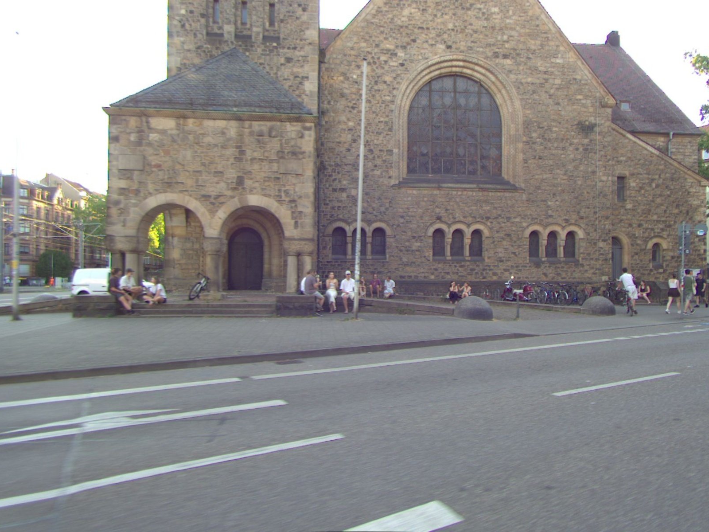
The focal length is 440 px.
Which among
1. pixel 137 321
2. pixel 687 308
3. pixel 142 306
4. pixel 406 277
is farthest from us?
pixel 406 277

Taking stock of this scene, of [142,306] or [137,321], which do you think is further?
[142,306]

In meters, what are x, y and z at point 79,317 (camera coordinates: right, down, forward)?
(-7.80, 1.40, 12.54)

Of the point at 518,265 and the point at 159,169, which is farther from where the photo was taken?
the point at 518,265

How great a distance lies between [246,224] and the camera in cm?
2154

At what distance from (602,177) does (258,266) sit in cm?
1906

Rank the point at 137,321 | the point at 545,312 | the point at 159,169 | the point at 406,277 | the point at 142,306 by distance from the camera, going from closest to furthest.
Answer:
the point at 137,321, the point at 142,306, the point at 159,169, the point at 545,312, the point at 406,277

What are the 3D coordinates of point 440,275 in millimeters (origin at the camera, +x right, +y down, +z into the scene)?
(4523, 496, 22913)

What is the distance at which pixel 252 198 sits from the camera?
15329 mm

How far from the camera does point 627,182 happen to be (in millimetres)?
25010

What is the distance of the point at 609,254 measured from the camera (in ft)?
82.7

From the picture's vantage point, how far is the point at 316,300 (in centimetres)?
1408

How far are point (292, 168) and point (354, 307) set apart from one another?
5350mm

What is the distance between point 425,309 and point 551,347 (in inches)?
251

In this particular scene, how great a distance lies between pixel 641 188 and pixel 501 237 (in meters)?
9.39

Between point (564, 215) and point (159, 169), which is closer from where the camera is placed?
point (159, 169)

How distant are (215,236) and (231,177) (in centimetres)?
202

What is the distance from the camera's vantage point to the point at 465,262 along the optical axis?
23094 mm

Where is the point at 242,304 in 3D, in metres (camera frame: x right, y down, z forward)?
(-3.56, 1.20, 13.98)

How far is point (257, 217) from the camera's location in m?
21.1

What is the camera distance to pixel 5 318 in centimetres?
1226

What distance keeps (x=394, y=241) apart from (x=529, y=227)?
24.6 ft

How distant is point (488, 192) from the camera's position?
2330cm
